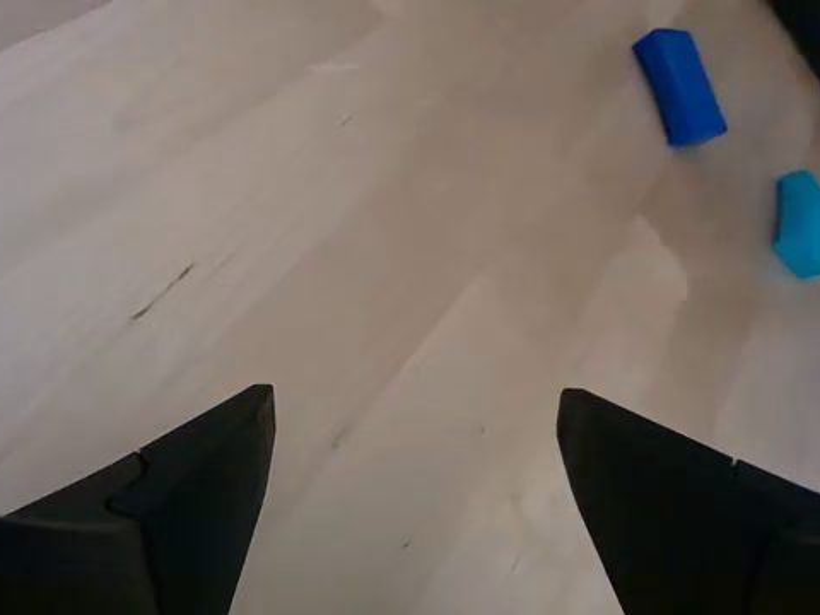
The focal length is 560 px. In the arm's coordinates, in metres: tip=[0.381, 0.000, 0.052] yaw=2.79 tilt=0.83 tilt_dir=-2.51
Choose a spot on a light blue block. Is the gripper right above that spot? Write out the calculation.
Light blue block: at (802, 222)
Going straight down, the gripper lands at: (293, 436)
Error right in the picture ~ 0.325 m
Error up in the picture ~ 0.142 m
Picture right, in the arm's axes = (cos(yaw), sin(yaw)) = (cos(2.79), sin(2.79)) = (-0.939, 0.344)
Picture up, in the arm's axes = (-sin(yaw), cos(yaw)) = (-0.344, -0.939)
Move = error right * picture right + error up * picture up = 0.325 * (-0.939, 0.344) + 0.142 * (-0.344, -0.939) = (-0.354, -0.022) m
New position = tip + move = (0.381, 0.000) + (-0.354, -0.022) = (0.027, -0.022) m
Distance to move = sqrt((-0.354)**2 + (-0.022)**2) = 0.355 m
Lined up (within 0.02 m)? 0.355 >= 0.02, so no
